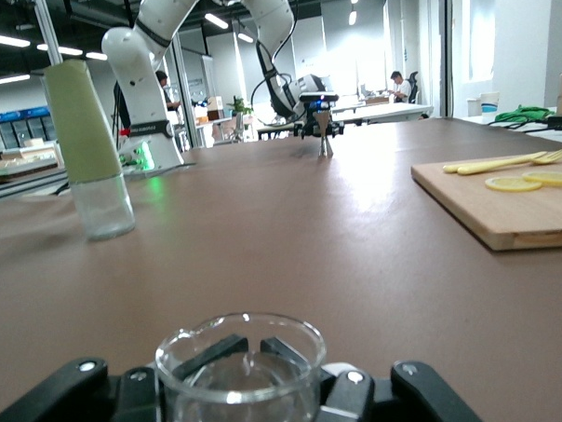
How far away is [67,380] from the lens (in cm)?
9.4

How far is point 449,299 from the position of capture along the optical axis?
25.0 cm

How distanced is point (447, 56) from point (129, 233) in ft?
4.654

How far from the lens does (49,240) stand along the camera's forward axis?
53.1 cm

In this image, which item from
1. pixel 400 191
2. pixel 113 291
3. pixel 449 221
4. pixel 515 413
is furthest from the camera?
pixel 400 191

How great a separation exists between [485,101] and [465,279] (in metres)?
1.446

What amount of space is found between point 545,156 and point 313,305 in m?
0.466

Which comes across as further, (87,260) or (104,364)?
(87,260)

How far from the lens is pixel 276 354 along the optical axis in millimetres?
134

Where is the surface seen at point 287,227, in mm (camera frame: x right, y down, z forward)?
(8, 21, 444)

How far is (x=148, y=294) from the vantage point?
1.051ft

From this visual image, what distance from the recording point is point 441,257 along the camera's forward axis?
0.312m

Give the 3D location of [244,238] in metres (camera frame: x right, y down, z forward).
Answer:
(-0.044, 0.032, 0.431)

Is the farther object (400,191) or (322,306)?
(400,191)

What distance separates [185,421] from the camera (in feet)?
0.280

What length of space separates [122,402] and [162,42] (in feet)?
3.581

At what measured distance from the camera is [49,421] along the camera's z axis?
0.282 feet

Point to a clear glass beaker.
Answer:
(241, 365)
